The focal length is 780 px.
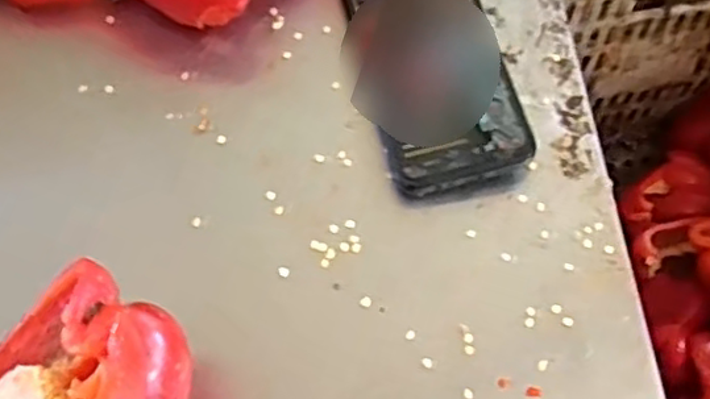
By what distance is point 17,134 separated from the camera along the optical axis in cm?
45.0

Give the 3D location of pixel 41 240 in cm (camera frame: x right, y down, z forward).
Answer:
(-16.6, 2.2, 41.9)

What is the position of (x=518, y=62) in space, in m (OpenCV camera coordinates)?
(0.096, -0.081, 0.455)

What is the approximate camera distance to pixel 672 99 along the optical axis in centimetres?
81.9

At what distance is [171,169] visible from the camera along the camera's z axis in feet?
1.42

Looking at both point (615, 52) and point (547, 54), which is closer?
point (547, 54)

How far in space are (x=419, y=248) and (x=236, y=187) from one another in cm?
10.4

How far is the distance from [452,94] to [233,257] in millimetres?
149

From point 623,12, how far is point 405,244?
383 mm

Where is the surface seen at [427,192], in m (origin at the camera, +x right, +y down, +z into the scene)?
(0.039, -0.004, 0.416)

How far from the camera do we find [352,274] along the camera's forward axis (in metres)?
0.40

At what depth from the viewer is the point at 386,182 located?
42.3 centimetres

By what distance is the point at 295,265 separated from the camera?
1.317ft

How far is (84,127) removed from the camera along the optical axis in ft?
1.47

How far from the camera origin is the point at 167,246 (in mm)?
408

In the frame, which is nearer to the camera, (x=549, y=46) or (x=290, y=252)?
(x=290, y=252)

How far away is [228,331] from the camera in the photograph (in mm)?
388

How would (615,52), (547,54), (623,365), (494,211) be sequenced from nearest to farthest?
(623,365), (494,211), (547,54), (615,52)

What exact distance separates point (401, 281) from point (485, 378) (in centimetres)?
6.4

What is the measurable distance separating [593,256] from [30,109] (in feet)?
1.06

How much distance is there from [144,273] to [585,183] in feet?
0.78

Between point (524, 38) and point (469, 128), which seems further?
point (524, 38)

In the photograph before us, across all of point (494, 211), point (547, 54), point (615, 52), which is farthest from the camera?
point (615, 52)
